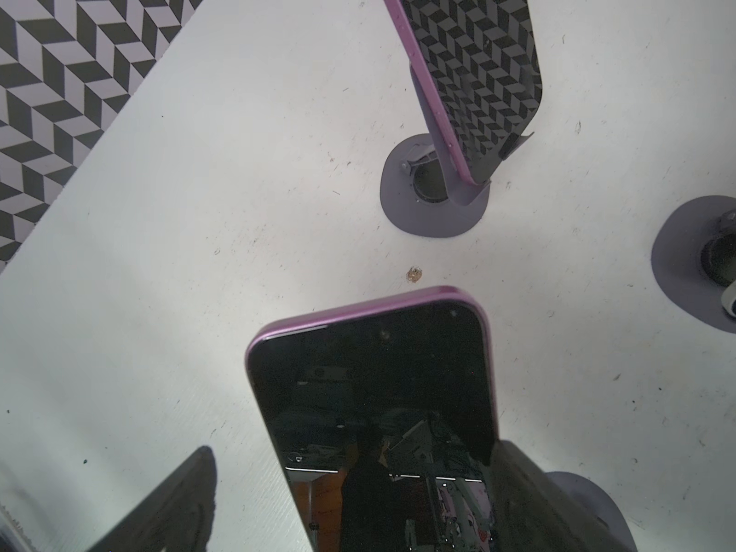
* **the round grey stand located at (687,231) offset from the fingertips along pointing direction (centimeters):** 14.2
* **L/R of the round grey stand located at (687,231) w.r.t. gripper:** right
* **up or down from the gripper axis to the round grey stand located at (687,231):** up
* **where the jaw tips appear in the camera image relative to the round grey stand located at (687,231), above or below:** below
